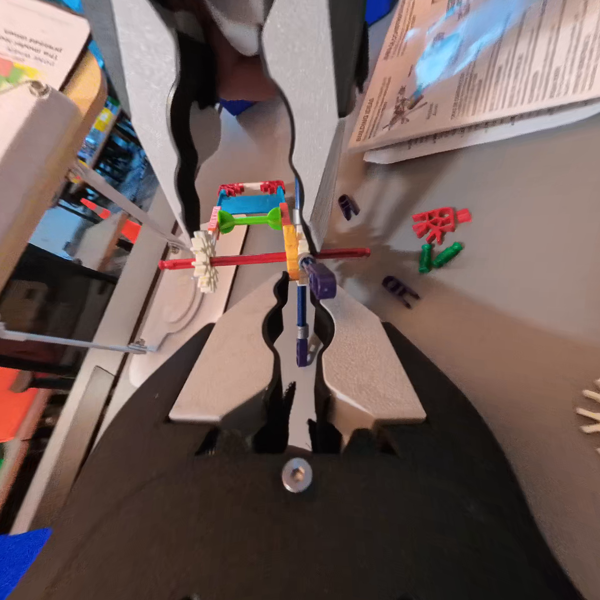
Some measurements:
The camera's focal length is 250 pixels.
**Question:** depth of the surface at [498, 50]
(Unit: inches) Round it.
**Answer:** 6in

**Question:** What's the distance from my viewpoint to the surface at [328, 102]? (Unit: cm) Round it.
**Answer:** 10cm

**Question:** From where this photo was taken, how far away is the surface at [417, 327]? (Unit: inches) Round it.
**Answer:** 6in

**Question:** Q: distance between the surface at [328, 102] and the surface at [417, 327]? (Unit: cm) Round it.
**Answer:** 12cm

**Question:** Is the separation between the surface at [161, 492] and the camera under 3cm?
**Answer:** no

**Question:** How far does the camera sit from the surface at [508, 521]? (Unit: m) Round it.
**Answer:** 0.05m

